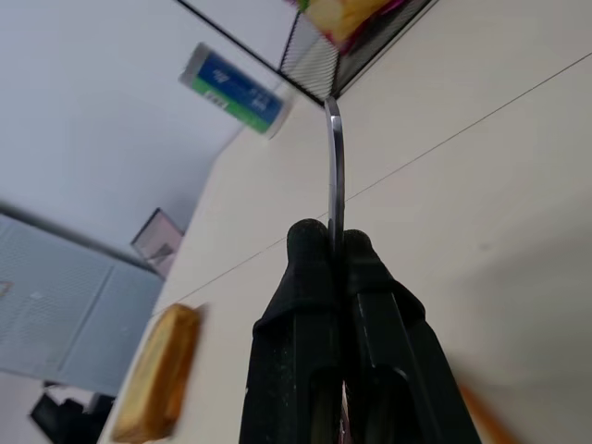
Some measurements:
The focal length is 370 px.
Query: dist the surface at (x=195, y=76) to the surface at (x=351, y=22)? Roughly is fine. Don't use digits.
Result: twenty-two centimetres
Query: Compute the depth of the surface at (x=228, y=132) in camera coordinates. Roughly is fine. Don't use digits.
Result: seventy-six centimetres
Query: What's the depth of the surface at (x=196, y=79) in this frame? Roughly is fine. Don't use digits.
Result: forty-seven centimetres
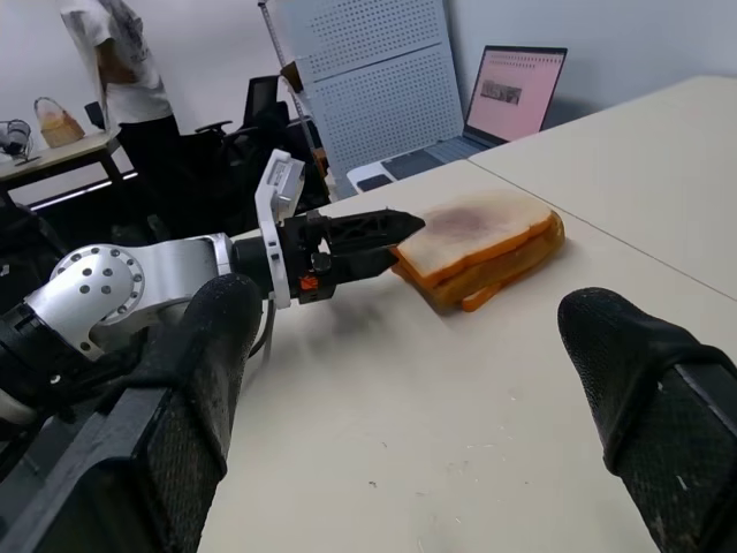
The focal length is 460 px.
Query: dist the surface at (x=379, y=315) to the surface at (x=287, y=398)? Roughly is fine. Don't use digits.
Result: ten centimetres
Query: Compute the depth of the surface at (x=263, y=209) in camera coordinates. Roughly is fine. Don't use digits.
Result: thirty-three centimetres
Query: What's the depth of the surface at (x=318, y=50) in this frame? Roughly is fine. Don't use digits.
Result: one hundred twenty-five centimetres
